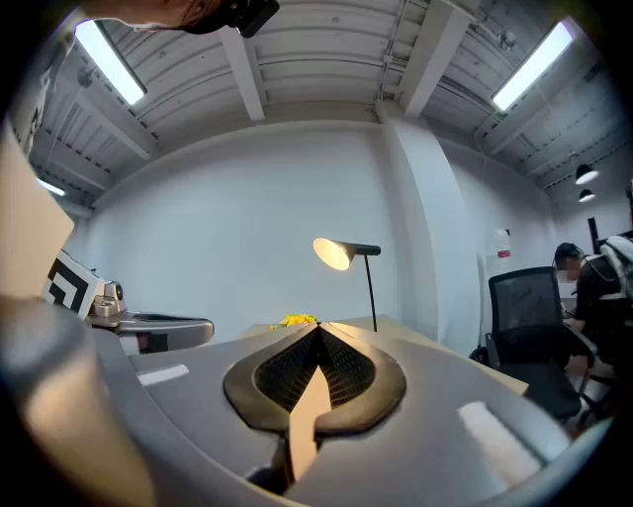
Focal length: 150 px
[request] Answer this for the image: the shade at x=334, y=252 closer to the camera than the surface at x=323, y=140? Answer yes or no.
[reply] yes
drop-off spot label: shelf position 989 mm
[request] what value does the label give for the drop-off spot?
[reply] the label gives 989 mm for the drop-off spot.
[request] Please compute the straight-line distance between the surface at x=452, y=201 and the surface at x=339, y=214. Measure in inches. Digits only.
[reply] 38.3
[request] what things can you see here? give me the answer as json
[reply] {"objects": ["desk lamp", "yellow flowers", "gripper fingers", "office chair", "seated person", "ceiling lights", "pendant lamps", "black and white patterned panel", "white wall", "pillar"]}
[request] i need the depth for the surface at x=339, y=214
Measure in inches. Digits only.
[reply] 46.7
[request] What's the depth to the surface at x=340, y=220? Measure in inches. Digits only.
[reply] 46.3
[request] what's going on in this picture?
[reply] a gripper's fingers point toward a lit desk lamp and some yellow flowers in a white-walled room, with a person sitting off to the right near an office chair.
